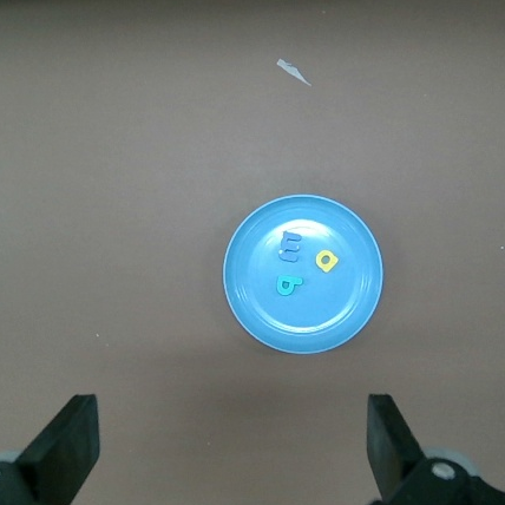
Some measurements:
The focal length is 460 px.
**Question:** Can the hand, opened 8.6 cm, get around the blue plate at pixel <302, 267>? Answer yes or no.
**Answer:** No.

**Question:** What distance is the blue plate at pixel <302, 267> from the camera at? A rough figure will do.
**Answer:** The range from the camera to the blue plate at pixel <302, 267> is 59 cm.

